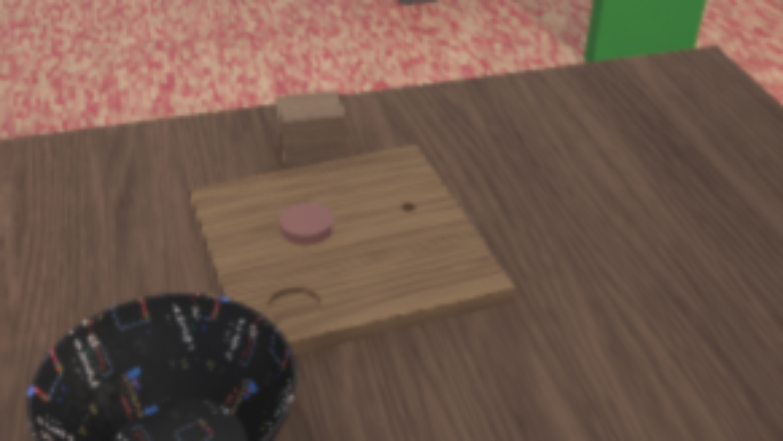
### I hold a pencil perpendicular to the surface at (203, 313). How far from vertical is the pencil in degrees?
69

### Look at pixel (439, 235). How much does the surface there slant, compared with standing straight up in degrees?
90

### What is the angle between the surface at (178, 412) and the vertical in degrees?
89

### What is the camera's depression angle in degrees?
37

